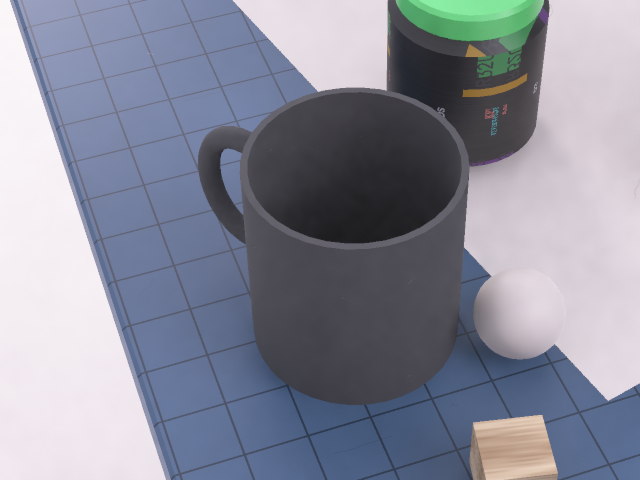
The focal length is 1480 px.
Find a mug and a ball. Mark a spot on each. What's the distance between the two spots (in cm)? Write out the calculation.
Mug: at (348, 194), depth ≈ 66.6 cm
Ball: at (519, 313), depth ≈ 62.1 cm
Gap across the image ≈ 8.8 cm
Depth gap = 66.6 − 62.1 = 4.5 cm
Total distance = √(gap across the image² + depth gap²) = √(8.8² + 4.5²) = 9.9 cm
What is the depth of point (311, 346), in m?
0.611
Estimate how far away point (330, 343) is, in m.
0.605
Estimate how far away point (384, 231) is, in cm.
68.1
